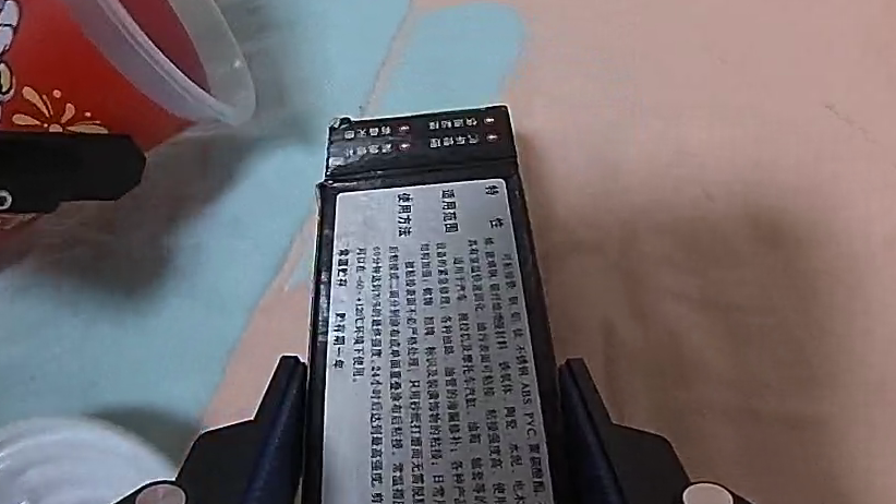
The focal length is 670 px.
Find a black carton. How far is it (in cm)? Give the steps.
Position in the image: (439, 426)
Edge pixels: (306, 423), (558, 404)
Size in the image = sqrt((558 - 306)^2 + (423 - 404)^2) = 253 px
Actual size ≈ 4.1 cm
Depth = focal length * actual size / size in the image = 670 * 4.1 / 253 = 10.9 cm
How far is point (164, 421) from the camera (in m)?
0.16
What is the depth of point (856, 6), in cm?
19.8
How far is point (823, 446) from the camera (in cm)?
12.8
